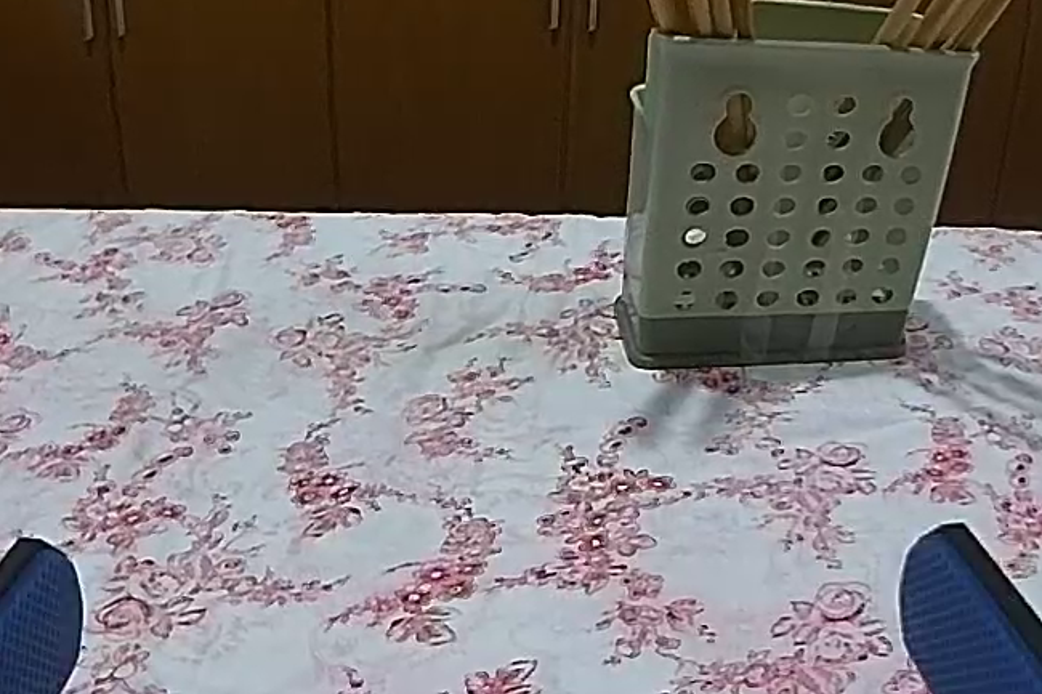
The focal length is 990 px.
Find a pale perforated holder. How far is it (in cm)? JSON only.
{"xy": [784, 161], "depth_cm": 37.5}
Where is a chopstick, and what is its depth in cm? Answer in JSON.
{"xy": [900, 15], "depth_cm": 34.4}
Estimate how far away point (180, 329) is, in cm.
43.6
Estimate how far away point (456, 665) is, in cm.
27.1
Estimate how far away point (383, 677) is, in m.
0.267
